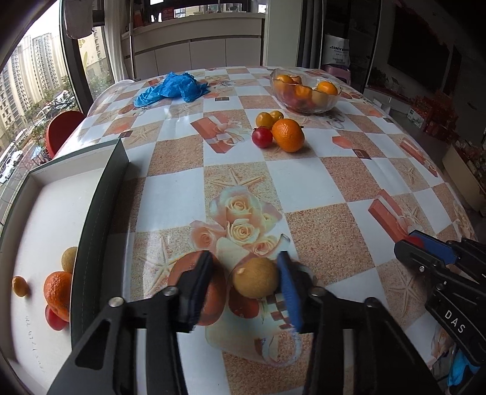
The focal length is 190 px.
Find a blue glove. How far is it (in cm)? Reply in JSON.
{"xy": [183, 85], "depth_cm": 27.7}
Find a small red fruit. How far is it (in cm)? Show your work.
Position in the image: (262, 137)
Endpoints: (252, 140), (272, 134)
Apparent span = sqrt((272 - 252)**2 + (140 - 134)**2) = 21 px
Real span ~ 2.2 cm
Depth = focal length * real span / apparent span = 190 * 2.2 / 21 = 19.9 cm
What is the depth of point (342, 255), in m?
0.127
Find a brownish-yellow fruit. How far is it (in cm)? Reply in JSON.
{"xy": [255, 279], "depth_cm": 10.0}
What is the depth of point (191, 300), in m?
0.072
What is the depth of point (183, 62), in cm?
110.7
